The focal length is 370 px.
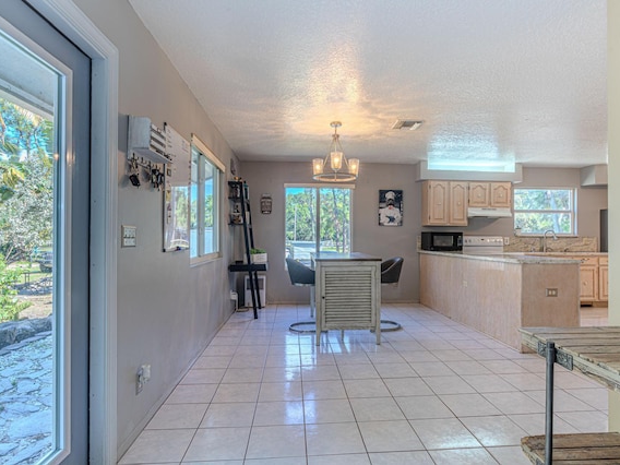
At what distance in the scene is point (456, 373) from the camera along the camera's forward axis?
2.94 metres

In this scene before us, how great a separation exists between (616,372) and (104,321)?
1931 mm

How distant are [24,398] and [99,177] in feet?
3.08

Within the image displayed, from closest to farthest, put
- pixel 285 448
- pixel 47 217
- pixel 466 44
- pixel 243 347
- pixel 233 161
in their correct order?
pixel 47 217
pixel 285 448
pixel 466 44
pixel 243 347
pixel 233 161

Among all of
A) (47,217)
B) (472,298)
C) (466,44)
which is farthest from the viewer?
(472,298)

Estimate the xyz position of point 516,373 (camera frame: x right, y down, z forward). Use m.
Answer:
(1.69, 1.16, 2.95)

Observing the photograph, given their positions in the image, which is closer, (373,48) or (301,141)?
(373,48)

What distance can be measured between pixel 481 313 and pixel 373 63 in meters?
3.09

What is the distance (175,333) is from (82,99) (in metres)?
1.69

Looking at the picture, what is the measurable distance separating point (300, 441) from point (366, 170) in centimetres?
480

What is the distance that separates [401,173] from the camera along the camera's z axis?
20.4ft

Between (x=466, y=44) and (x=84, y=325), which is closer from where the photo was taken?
(x=84, y=325)

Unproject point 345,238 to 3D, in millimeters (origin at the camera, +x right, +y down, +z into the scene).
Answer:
(609, 101, 6202)

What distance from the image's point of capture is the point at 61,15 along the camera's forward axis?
1.39 metres

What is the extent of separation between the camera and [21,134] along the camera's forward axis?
1.34 meters

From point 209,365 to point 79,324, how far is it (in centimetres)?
171

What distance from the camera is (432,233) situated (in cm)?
605

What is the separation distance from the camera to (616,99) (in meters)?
1.49

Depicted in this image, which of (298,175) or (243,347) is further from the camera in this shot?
(298,175)

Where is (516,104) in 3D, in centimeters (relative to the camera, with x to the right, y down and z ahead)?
(192, -119, 333)

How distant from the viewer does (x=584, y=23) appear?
206 cm

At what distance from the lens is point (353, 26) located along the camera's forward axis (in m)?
2.13

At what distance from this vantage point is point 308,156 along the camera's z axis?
5.74 m
